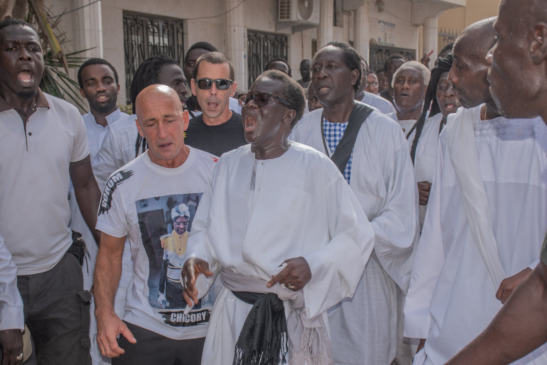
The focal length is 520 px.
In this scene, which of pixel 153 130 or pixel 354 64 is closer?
pixel 153 130

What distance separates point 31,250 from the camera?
10.9 feet

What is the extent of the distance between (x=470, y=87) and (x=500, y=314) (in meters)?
1.25

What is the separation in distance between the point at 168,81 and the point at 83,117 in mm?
1355

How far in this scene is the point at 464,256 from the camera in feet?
8.10

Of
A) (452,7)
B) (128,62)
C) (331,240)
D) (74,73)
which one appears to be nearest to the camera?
(331,240)

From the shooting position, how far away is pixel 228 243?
2646 millimetres

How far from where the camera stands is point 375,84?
29.4 ft

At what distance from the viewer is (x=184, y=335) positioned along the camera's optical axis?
2.87 meters

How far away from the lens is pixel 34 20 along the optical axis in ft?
23.0

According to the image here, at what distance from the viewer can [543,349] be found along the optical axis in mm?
2090

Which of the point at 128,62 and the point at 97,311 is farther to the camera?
the point at 128,62

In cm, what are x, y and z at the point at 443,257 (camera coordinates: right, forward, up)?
(87, 267, -38)

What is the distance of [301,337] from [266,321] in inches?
8.0

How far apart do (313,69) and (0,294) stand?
8.43ft

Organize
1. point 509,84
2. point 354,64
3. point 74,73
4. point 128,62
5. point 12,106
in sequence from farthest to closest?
point 128,62, point 74,73, point 354,64, point 12,106, point 509,84

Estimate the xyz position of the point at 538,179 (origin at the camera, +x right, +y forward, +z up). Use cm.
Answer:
(116, 228, 1)

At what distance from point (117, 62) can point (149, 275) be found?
27.3 feet

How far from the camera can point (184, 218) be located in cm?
294

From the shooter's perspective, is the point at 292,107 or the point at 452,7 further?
the point at 452,7

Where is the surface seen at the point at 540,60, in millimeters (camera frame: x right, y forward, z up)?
(705, 1373, 322)

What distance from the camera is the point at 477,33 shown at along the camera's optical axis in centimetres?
248

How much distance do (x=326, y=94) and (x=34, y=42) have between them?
2059 millimetres
